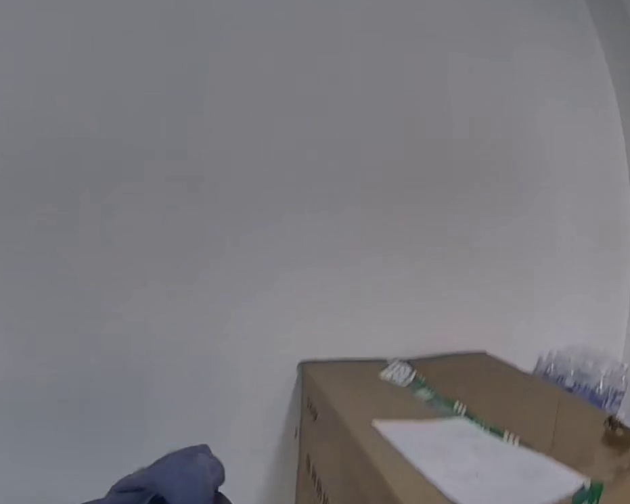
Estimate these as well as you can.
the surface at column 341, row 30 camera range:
0.909 meters.
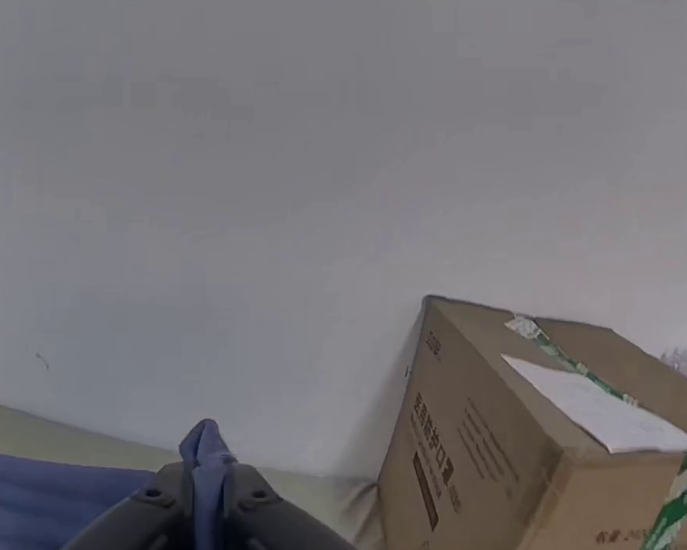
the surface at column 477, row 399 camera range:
0.675 meters.
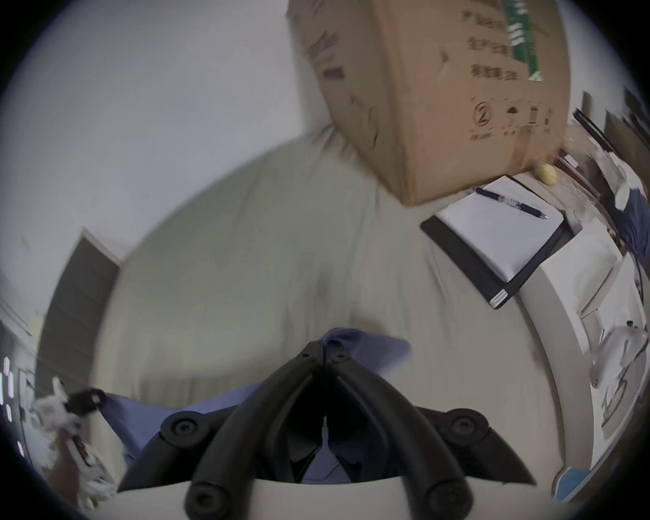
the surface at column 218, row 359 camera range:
0.259 meters.
